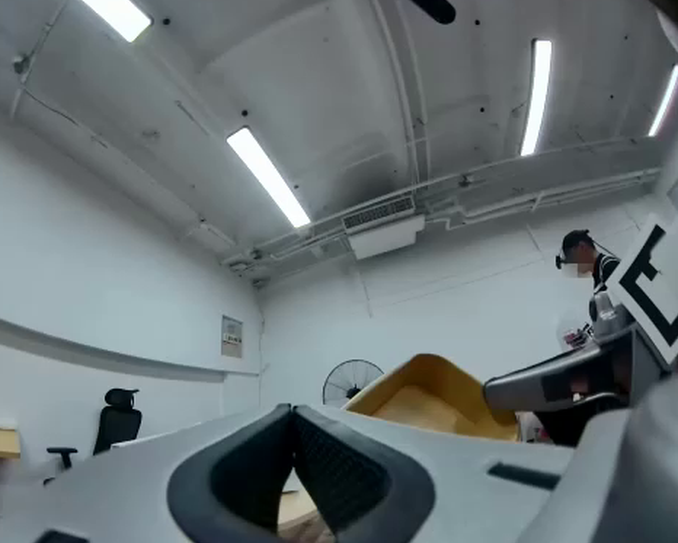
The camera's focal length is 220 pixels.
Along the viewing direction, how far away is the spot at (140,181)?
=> It's about 163.2 centimetres away.
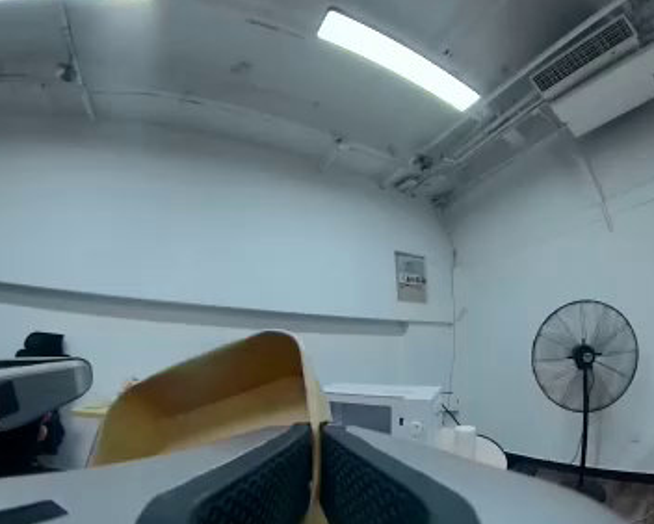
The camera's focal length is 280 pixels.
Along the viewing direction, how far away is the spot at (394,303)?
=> It's about 295.6 centimetres away.
